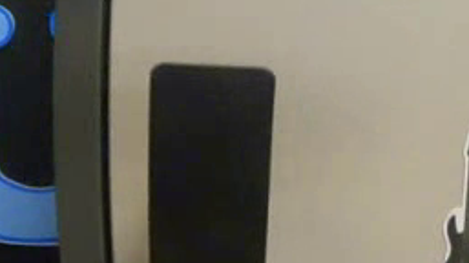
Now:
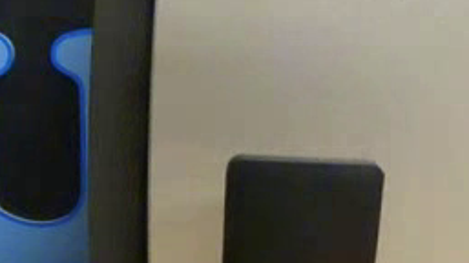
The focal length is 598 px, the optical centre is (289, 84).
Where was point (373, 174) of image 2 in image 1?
[272, 85]
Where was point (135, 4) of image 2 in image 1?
out of view
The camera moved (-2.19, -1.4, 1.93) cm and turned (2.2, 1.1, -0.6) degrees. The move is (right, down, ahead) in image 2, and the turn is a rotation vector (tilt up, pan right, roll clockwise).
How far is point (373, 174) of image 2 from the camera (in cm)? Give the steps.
Same point in image 1: (272, 85)
Lens distortion: too large to triangulate
Depth ≈ 11.1 cm
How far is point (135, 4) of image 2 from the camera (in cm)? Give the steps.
Same point in image 1: out of view, so can't triangulate
Depth ≈ 14.0 cm
